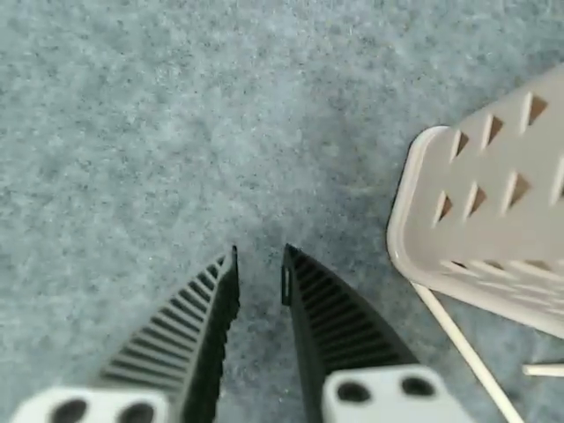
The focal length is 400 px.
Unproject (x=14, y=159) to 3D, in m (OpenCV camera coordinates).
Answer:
(-0.092, -0.019, 0.138)

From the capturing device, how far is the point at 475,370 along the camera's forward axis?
15.7 centimetres

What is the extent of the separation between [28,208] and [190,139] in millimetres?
60

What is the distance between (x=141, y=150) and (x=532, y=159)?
0.123m

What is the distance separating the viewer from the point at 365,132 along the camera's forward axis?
0.161 meters

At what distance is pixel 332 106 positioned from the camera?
0.524ft

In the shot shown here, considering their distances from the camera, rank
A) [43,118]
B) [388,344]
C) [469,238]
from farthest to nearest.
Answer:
1. [43,118]
2. [469,238]
3. [388,344]

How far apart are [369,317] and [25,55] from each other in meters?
0.146

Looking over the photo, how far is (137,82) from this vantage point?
5.80 inches

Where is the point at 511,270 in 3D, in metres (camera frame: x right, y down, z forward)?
(0.059, 0.014, 0.101)

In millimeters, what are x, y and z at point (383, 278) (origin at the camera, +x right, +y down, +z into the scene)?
(41, 25, 155)

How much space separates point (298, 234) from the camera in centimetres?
15.1

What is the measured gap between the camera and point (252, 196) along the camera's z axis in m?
0.150

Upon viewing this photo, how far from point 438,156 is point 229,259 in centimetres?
8.6

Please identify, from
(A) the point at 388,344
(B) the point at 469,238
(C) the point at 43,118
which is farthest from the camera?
(C) the point at 43,118

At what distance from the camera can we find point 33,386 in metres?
0.133

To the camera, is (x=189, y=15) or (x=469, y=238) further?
(x=189, y=15)

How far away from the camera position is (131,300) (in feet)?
0.459

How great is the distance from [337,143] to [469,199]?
0.185 feet

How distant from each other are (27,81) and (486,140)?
15.5cm

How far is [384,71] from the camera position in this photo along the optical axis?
0.542 ft

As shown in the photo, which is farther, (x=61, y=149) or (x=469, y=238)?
(x=61, y=149)
